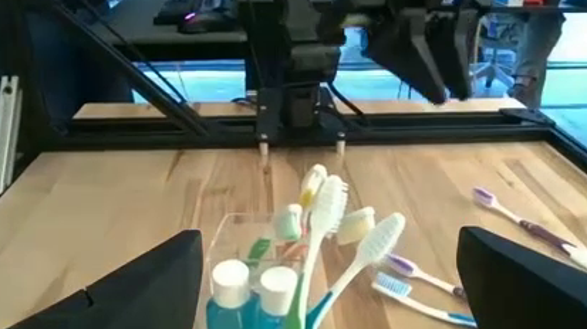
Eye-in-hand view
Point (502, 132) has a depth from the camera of 67 cm.
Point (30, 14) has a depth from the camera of 55 cm.
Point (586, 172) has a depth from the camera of 59 cm.
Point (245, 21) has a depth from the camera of 96 cm.
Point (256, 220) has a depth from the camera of 49 cm.
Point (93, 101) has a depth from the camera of 78 cm.
